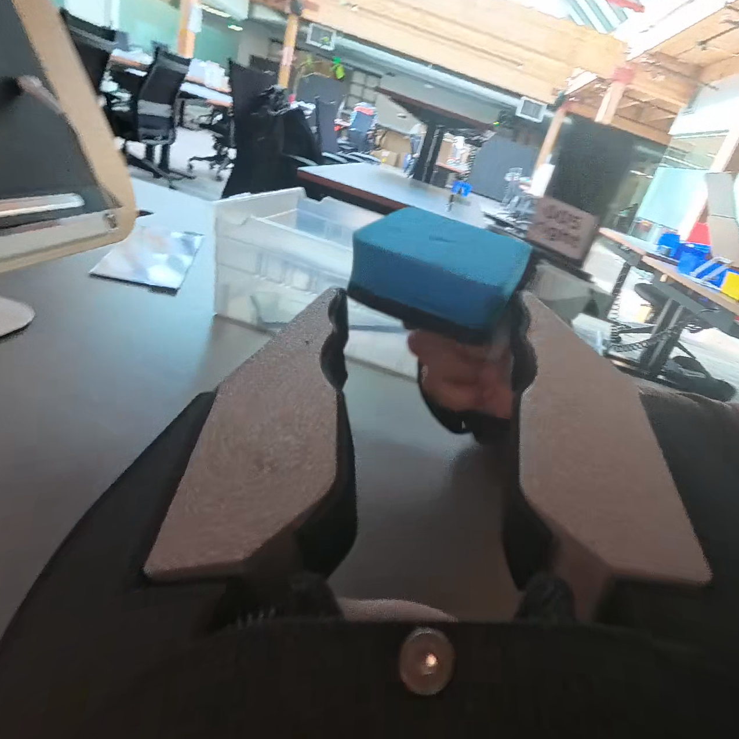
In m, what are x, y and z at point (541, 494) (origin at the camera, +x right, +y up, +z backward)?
(0.027, -0.019, -0.071)

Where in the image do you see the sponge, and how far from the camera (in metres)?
[438, 267], 0.131 metres

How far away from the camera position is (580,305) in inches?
7.56

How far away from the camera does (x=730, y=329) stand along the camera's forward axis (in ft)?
5.981

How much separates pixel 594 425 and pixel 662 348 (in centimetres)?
335.0

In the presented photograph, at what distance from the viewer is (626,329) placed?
3.377 meters

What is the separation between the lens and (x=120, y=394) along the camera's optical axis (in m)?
0.324

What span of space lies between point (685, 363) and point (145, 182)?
11.867ft

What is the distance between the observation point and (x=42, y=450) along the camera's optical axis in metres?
0.270

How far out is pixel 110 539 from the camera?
2.90 inches

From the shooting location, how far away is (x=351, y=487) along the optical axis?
79mm

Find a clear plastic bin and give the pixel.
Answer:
[285, 255]

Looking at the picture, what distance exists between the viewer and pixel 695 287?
6.593ft

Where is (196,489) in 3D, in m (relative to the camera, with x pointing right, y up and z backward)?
(-0.026, -0.018, -0.079)

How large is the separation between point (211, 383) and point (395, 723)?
0.329 m

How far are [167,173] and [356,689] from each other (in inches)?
184.39
